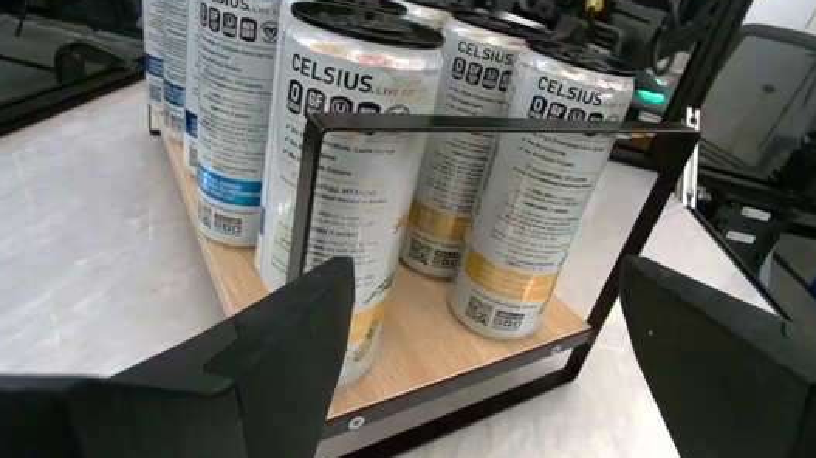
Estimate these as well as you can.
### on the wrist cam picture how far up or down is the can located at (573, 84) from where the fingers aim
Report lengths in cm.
Nudge it 2.4 centimeters up.

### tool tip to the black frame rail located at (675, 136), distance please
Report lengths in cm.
Looks like 17.9 centimeters.

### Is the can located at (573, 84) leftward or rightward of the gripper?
Right, that's it.

